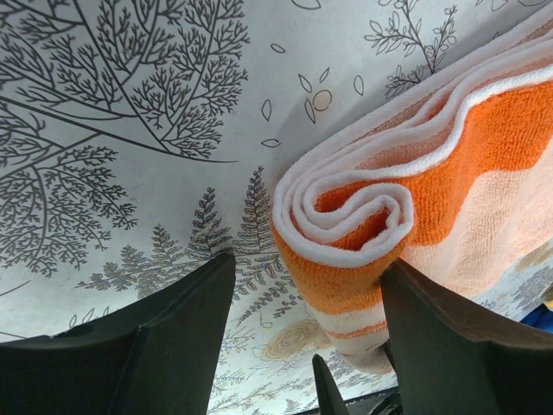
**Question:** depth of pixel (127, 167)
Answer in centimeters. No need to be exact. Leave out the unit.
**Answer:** 11

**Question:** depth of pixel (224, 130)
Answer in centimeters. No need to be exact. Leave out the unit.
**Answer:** 11

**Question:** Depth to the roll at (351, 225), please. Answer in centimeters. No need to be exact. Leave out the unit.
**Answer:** 12

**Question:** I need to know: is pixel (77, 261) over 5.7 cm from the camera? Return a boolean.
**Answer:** True

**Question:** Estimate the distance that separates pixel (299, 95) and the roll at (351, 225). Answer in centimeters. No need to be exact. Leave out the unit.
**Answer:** 4

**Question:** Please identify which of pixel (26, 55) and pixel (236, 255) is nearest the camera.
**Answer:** pixel (26, 55)

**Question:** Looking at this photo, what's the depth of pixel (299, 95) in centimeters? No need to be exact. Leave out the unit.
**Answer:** 11

